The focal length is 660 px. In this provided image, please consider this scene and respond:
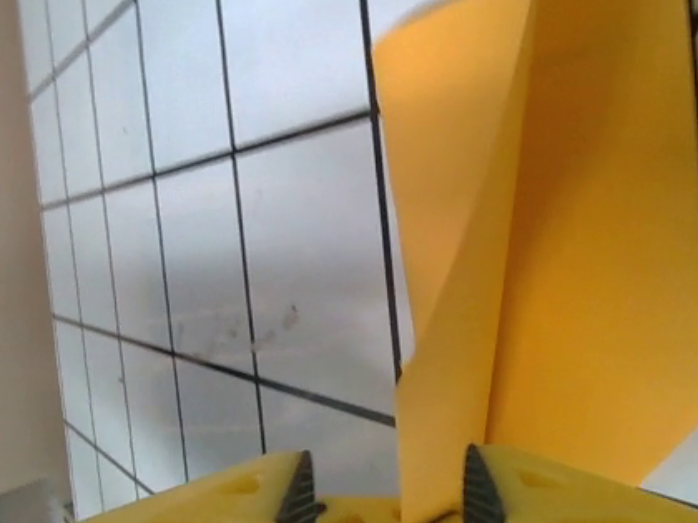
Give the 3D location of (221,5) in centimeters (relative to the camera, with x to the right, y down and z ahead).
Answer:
(-5.5, -11.0, 28.0)

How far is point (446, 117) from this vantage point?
18.0 cm

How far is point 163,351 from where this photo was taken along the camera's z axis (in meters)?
0.388

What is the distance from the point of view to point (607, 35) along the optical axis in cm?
13.7

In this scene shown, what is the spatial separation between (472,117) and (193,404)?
24.7 centimetres

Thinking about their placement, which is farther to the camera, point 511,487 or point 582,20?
point 582,20

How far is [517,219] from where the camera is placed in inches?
6.43

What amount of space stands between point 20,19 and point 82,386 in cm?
33.9

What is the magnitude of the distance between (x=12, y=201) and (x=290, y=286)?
47.6 centimetres

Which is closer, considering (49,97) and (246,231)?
(246,231)

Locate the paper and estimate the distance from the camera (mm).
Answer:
[557, 248], 155 mm

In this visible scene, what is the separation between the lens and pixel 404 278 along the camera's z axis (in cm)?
20.3

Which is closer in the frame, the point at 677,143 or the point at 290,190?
the point at 677,143

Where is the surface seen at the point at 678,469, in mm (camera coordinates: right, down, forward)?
(70, 44, 137)

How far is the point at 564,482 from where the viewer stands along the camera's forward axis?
0.076 m

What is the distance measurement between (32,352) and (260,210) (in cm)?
46.9

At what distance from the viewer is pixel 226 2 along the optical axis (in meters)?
0.276

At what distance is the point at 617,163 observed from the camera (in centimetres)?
13.9
